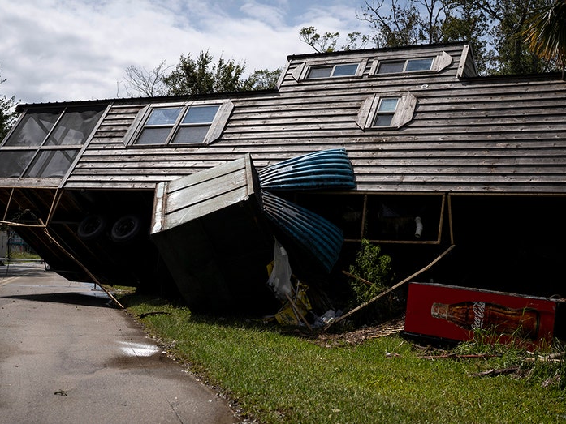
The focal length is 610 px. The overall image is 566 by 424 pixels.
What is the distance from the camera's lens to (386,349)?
935 centimetres

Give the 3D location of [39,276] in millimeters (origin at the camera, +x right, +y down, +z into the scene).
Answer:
(-11313, 3017, 28439)

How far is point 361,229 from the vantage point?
12.4m

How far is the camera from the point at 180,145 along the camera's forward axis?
16062 mm

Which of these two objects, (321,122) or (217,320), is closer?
(217,320)

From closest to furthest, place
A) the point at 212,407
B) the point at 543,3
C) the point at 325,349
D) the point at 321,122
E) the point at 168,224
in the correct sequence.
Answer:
the point at 212,407 < the point at 325,349 < the point at 168,224 < the point at 321,122 < the point at 543,3

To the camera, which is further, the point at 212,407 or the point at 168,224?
the point at 168,224

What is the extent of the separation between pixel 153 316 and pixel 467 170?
23.2 feet

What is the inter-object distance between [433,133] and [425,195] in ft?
6.18

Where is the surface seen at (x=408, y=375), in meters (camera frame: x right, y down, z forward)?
(1.57, 2.05, 7.52)

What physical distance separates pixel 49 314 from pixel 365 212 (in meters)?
6.92

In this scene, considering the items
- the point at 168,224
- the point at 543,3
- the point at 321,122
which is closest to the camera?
the point at 168,224

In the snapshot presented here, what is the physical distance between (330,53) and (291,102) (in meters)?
2.35

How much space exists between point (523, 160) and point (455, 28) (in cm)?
2085

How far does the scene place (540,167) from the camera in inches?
456

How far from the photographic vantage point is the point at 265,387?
6.61 meters

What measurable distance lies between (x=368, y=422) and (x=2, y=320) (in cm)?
844

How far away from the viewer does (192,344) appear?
9067 mm

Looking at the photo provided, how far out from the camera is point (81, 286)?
2324cm

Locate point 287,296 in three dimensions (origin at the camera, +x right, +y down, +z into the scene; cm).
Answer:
(8, 159, 1142)

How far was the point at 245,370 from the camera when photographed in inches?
292

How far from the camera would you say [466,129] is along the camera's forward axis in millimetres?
13180

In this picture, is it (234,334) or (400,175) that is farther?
(400,175)
